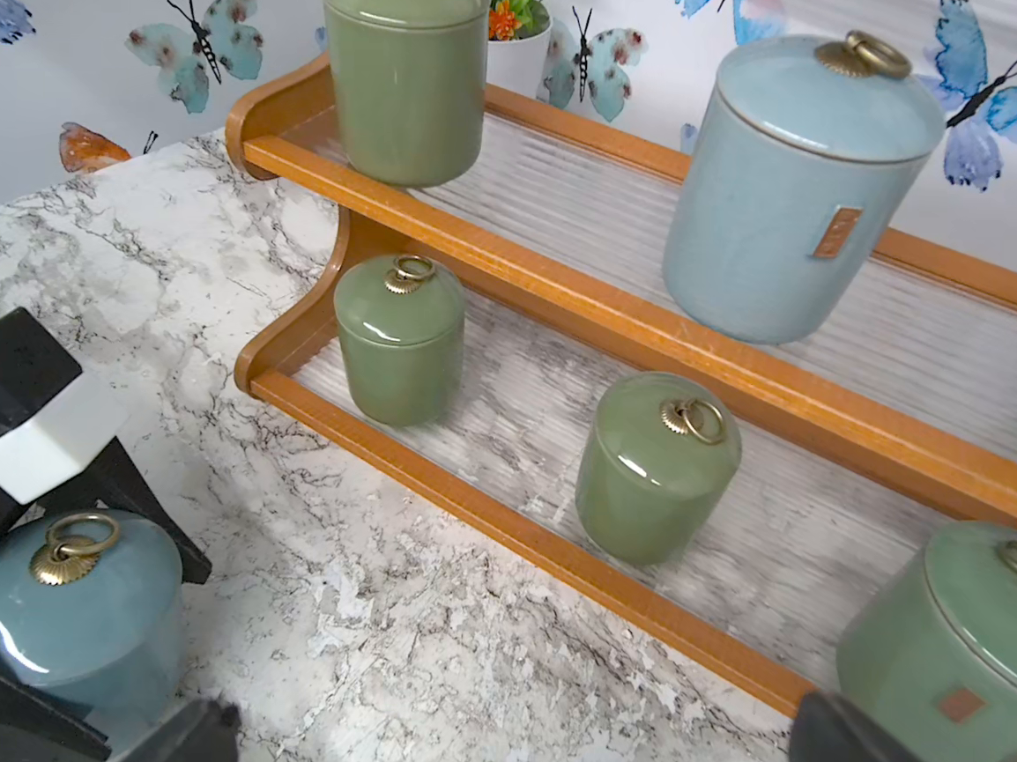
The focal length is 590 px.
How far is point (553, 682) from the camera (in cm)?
30.8
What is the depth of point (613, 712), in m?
0.301
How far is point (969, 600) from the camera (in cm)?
23.6
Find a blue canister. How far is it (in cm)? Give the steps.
Position in the image: (822, 129)
Edges: (703, 127), (880, 236)
Size in the image = sqrt((880 - 703)**2 + (236 - 127)**2) = 208 px
Real size ~ 7.3 cm
Depth = focal length * real size / size in the image = 590 * 7.3 / 208 = 20.7 cm
